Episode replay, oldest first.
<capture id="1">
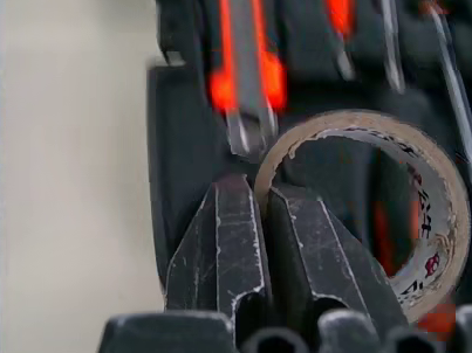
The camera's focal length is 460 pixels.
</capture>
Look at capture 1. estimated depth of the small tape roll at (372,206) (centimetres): 16.7
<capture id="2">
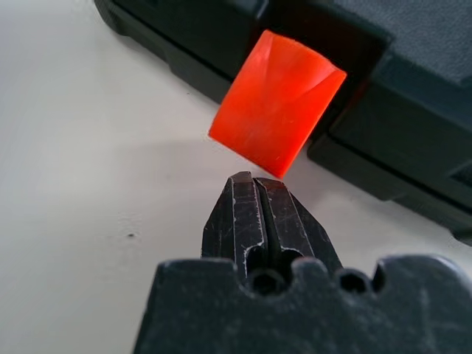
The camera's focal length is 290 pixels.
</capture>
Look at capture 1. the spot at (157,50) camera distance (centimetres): 21.3
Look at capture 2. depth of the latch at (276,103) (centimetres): 7.8
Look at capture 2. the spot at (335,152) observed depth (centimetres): 10.9
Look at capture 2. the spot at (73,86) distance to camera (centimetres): 13.5
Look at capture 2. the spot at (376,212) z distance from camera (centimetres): 12.2
